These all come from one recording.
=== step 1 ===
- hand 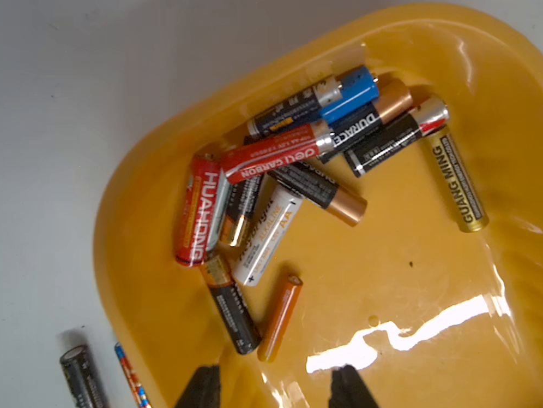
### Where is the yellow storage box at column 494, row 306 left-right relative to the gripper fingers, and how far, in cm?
Right by 10.8 centimeters

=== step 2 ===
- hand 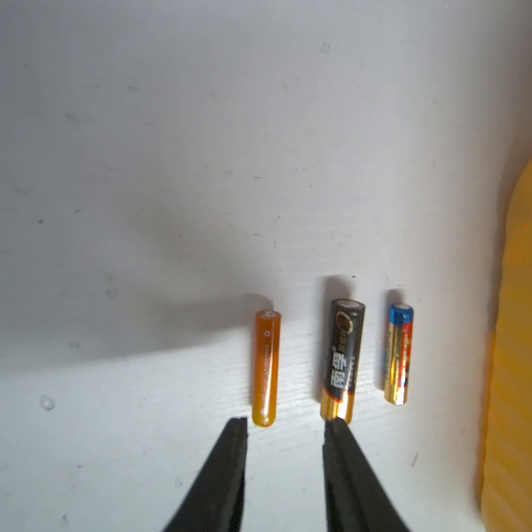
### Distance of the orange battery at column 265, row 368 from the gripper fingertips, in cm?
2.7 centimeters

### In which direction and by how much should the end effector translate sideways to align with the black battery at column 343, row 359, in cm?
Right by 2.2 centimeters

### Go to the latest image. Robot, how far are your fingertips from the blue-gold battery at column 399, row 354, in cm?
6.2 centimeters

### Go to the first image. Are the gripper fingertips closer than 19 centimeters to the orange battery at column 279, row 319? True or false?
True

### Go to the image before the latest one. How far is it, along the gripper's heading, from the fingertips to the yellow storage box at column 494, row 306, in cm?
7.2 centimeters

